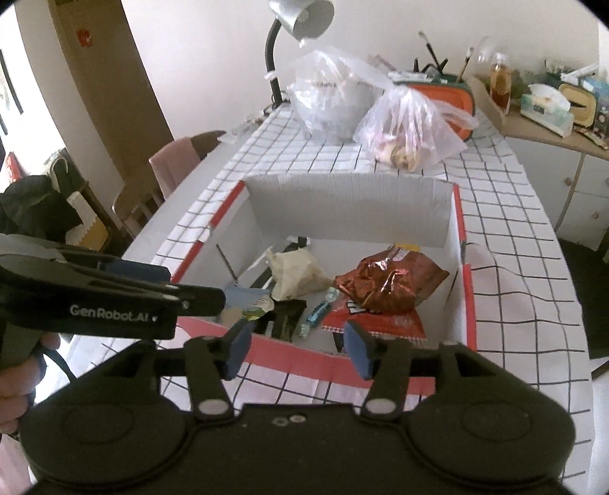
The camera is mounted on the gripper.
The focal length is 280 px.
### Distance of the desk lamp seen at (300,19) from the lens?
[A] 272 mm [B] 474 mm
B

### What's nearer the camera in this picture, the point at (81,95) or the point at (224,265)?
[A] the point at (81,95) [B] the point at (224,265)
B

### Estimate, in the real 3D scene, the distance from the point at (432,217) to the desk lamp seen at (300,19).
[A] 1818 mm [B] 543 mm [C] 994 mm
B

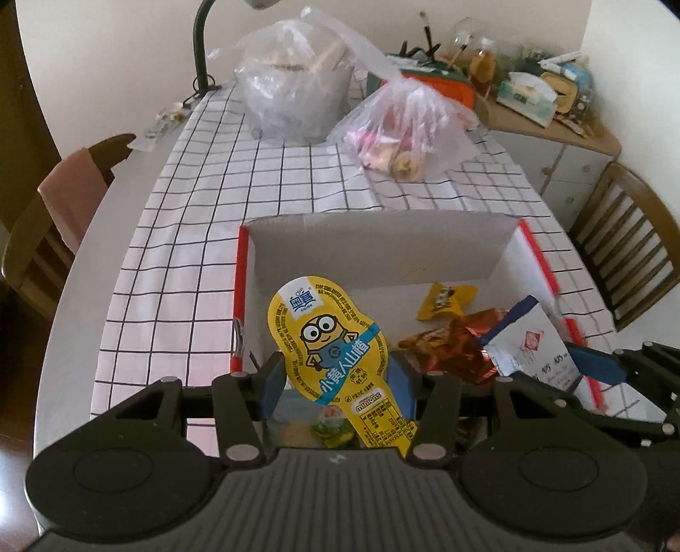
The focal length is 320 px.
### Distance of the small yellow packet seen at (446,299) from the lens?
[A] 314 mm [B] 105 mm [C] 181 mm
A

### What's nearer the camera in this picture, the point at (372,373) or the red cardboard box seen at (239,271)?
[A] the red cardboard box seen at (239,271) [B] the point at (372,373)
B

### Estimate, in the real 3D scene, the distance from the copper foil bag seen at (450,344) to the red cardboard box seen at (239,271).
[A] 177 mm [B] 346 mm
A

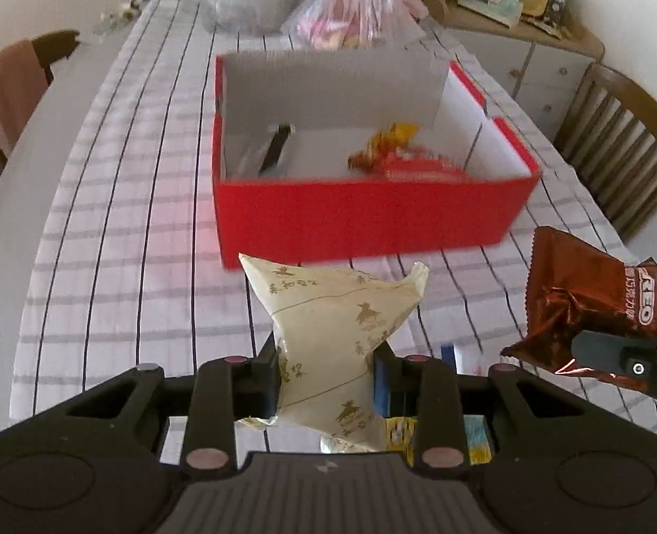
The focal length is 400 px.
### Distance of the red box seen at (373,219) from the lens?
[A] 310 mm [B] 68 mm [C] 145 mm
A

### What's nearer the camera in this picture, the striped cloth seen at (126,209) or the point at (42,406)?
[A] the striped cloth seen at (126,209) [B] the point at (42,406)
B

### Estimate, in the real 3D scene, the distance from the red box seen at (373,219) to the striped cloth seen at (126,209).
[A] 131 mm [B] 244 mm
B

